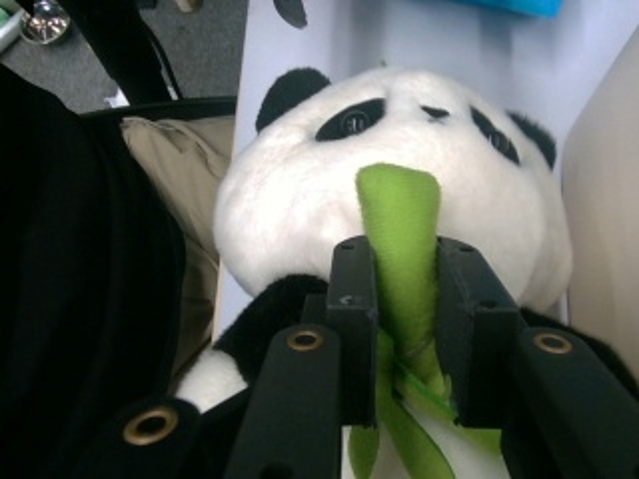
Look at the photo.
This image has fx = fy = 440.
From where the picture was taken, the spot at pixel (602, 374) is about 58 mm away.
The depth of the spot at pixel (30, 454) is 287 mm.
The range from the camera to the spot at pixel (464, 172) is 138 mm.
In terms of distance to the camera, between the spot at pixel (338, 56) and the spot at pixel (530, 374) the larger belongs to the spot at pixel (338, 56).
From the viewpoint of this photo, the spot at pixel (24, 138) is 300 mm away.
